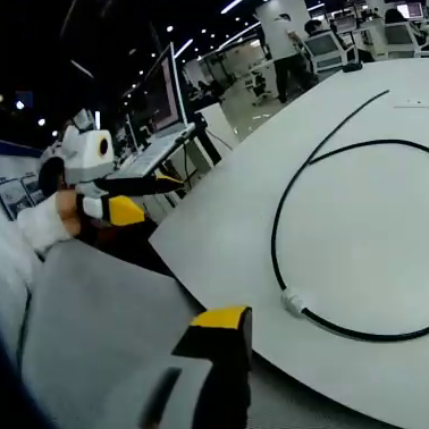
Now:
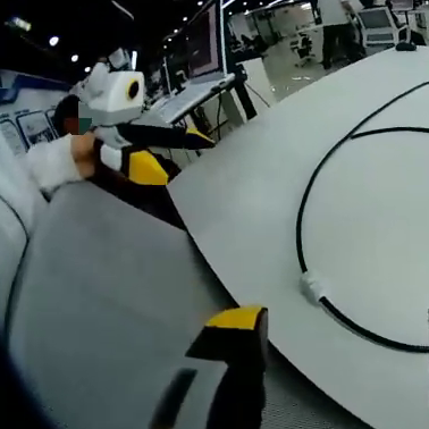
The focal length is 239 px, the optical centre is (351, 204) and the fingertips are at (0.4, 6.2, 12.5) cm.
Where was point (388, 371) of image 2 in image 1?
[376, 363]
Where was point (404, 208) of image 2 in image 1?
[368, 216]
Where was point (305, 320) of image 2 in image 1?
[291, 331]
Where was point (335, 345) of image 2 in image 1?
[323, 349]
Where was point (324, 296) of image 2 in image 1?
[305, 307]
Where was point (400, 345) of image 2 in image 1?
[387, 338]
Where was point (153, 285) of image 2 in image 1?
[150, 327]
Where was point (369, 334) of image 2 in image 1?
[355, 333]
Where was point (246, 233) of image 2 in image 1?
[227, 267]
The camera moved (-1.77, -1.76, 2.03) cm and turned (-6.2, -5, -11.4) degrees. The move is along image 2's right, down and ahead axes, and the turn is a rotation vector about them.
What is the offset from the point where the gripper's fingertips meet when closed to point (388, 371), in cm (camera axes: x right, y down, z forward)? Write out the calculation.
Same point in image 1: (376, 363)
Lens distortion: too large to triangulate
Depth ≈ 16.9 cm
Right of the camera ≈ 3.2 cm
Down from the camera ≈ 14.5 cm
Offset = (right, down, depth) − fingertips = (3.2, 14.5, 16.9) − (0.4, 6.2, 12.5) = (2.8, 8.3, 4.4) cm
Between the fingers? no
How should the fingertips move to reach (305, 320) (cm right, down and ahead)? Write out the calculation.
Same point in image 1: (291, 331)
Lens distortion: too large to triangulate
Depth ≈ 21.6 cm
Right of the camera ≈ -4.6 cm
Down from the camera ≈ 11.6 cm
Offset = (right, down, depth) − fingertips = (-4.6, 11.6, 21.6) − (0.4, 6.2, 12.5) = (-5.0, 5.4, 9.1) cm
Between the fingers? no
